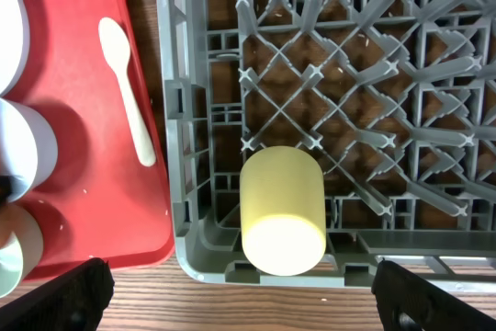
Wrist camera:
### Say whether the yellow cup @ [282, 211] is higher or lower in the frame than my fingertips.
higher

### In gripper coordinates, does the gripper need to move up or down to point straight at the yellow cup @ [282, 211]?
down

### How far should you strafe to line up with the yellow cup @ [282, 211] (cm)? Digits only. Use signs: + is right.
2.7

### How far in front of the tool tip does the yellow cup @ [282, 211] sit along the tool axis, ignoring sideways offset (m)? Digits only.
0.093

